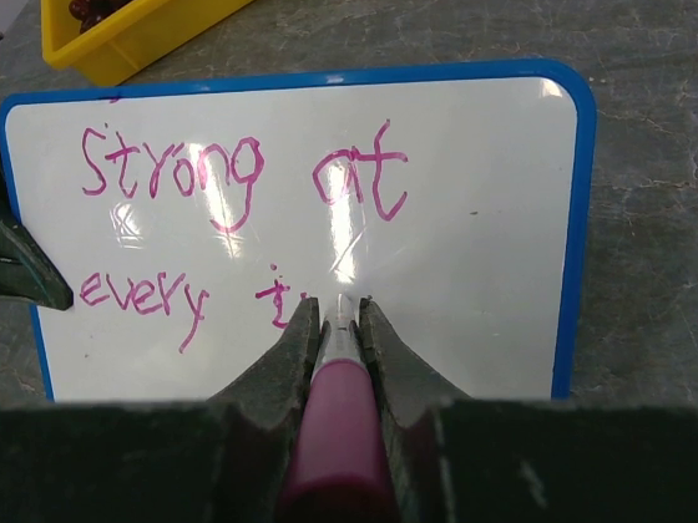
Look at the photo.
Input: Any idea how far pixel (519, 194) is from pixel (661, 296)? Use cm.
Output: 13.2
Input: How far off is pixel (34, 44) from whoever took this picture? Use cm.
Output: 58.6
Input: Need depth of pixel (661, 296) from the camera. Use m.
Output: 0.254
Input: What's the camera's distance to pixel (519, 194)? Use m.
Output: 0.180
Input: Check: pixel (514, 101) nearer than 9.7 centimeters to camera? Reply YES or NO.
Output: NO
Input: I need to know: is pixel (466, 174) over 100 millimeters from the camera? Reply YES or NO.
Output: YES
